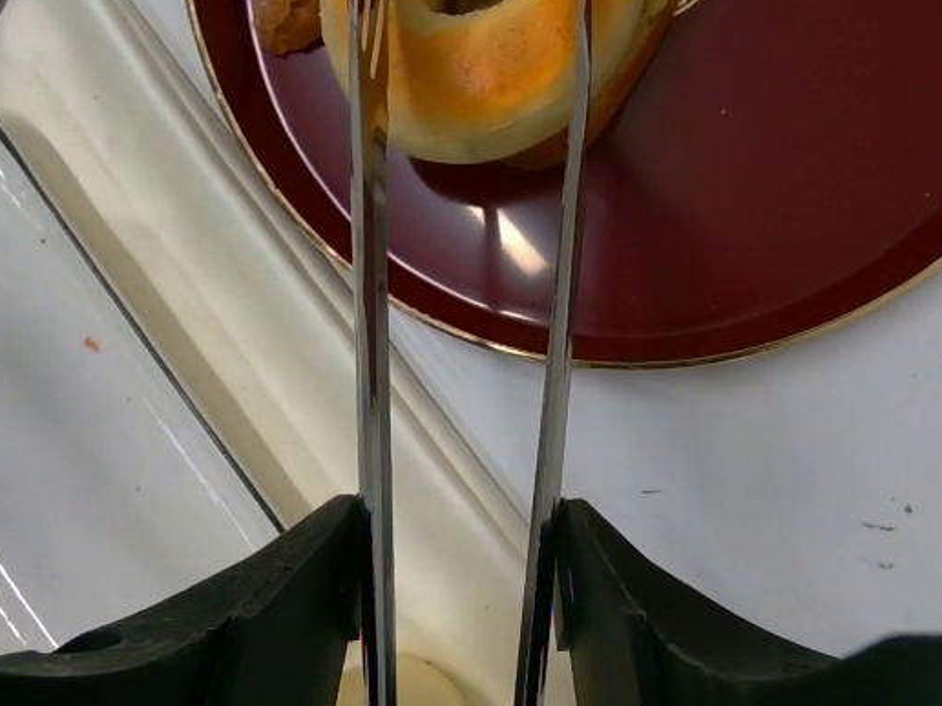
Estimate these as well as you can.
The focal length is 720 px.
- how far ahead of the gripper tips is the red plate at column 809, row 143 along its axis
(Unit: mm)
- 144 millimeters
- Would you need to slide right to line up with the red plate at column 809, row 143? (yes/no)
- yes
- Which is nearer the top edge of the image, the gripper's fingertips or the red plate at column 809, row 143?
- the red plate at column 809, row 143
